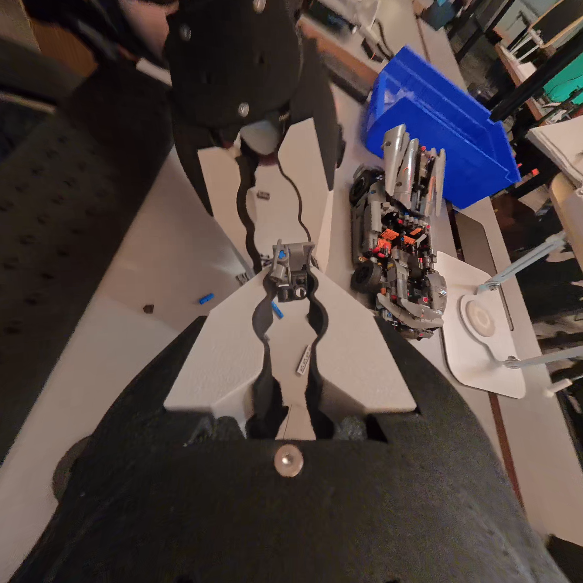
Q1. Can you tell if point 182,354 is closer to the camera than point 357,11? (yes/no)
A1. yes

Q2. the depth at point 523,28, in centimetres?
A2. 457.8 cm

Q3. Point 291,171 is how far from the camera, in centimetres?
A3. 15.1 cm

